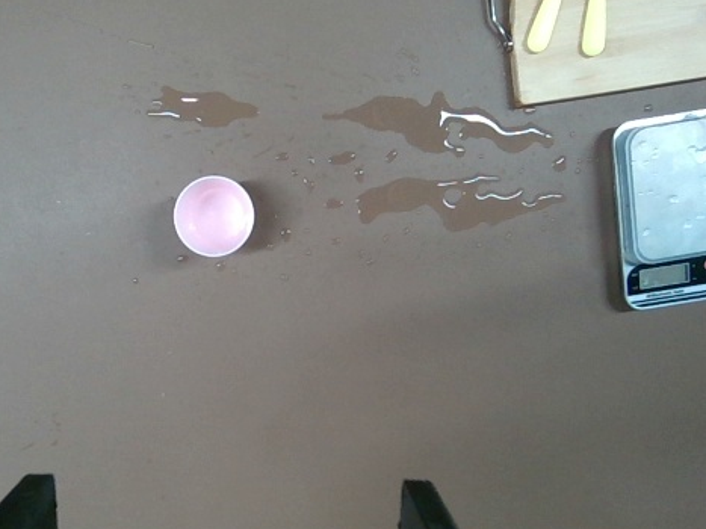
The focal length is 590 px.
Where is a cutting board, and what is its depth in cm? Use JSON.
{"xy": [679, 30], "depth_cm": 60.2}
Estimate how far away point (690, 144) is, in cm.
59.3
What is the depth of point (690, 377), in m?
0.671
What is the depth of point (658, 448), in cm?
68.3
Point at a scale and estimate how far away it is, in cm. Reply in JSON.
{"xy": [679, 163], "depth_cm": 59.6}
